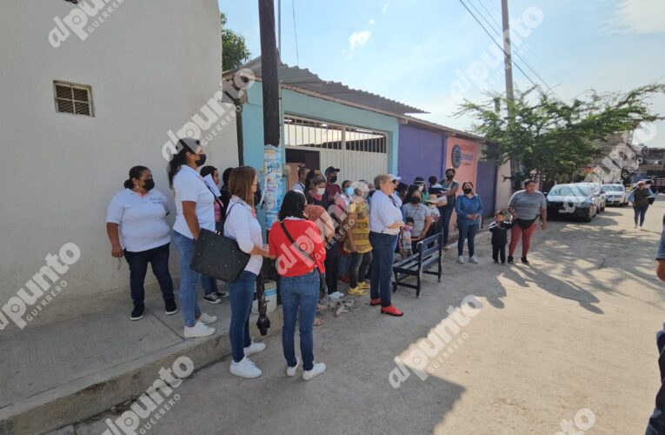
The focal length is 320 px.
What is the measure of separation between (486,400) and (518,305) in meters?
2.35

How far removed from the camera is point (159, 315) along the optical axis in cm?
365

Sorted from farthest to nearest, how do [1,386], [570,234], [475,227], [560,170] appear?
1. [560,170]
2. [570,234]
3. [475,227]
4. [1,386]

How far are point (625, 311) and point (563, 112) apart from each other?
9.69m

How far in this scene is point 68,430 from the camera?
2.34 meters

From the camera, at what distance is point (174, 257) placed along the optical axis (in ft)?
14.5

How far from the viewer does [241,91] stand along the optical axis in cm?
494

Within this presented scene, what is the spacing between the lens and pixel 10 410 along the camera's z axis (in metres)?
2.19

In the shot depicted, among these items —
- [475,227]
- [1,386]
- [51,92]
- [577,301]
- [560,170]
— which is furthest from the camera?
[560,170]

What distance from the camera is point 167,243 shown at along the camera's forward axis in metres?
3.54

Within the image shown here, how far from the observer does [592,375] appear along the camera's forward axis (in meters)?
2.94

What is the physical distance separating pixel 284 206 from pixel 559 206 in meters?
13.6

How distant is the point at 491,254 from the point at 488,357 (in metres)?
4.70

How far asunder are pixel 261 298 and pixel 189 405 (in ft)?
3.45

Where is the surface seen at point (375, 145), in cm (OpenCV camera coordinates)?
(114, -188, 828)

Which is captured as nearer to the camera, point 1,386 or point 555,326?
point 1,386

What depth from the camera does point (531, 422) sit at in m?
2.40

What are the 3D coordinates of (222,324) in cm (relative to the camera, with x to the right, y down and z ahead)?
(-122, 119, 352)

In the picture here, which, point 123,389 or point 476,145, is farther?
point 476,145

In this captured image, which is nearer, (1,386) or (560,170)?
(1,386)

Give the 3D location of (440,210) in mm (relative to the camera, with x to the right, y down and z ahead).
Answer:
(2632, -159, 7703)

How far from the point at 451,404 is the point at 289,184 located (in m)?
4.78

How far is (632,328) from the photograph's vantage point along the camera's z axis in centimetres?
384
